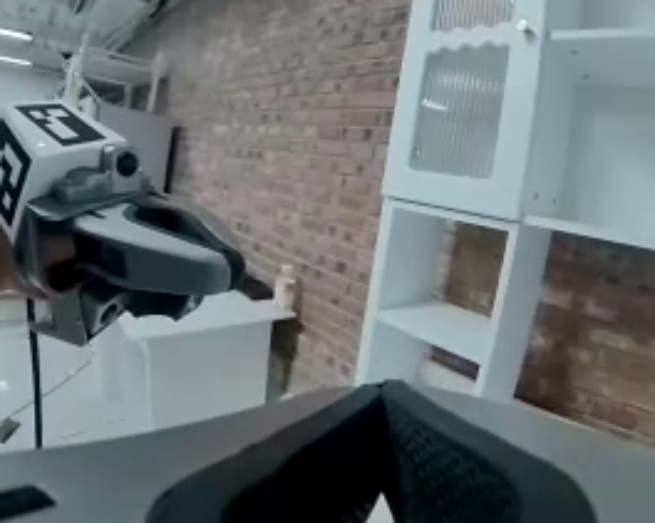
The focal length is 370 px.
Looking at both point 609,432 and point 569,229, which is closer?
point 569,229

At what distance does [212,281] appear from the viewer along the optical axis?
0.215m

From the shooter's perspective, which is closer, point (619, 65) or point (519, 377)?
point (619, 65)

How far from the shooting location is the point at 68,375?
1957mm

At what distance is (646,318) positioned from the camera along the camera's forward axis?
2.171ft

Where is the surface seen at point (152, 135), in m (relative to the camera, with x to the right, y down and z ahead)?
(-1.167, -0.793, 2.298)

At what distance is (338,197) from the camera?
1.334 metres

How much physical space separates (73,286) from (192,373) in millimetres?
1135

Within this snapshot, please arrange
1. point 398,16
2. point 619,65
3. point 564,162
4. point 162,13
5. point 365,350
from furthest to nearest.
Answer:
point 162,13, point 398,16, point 365,350, point 564,162, point 619,65

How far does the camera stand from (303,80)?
4.756ft

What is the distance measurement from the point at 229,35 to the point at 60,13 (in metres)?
3.310

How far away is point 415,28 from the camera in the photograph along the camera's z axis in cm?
67.7

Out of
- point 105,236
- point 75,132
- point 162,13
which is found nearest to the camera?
point 105,236

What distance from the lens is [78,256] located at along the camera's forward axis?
0.216 metres

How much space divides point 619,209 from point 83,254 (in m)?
0.859

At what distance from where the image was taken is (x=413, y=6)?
2.214 feet

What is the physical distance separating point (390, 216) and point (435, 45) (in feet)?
1.209

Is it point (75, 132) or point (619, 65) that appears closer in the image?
point (75, 132)

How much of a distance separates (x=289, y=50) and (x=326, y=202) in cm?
75.5

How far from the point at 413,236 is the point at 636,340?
573 millimetres

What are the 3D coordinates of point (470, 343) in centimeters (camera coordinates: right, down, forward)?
(27.6, 16.7, 70.6)

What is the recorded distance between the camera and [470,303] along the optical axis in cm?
99.0

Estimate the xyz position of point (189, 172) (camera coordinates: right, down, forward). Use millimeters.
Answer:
(-869, -536, 2265)
